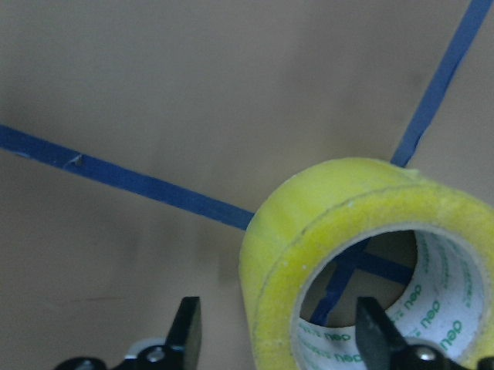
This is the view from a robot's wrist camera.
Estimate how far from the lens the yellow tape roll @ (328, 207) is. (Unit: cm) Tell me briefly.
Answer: Close to 12.9 cm.
